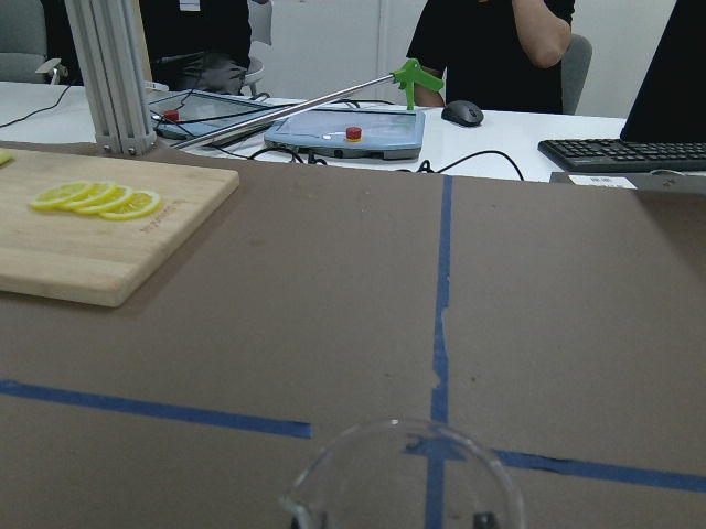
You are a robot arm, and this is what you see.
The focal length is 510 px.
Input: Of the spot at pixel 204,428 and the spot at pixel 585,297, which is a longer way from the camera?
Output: the spot at pixel 585,297
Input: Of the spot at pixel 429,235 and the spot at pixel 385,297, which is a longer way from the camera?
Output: the spot at pixel 429,235
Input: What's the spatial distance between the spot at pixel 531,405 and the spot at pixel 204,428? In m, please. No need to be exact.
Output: 0.19 meters
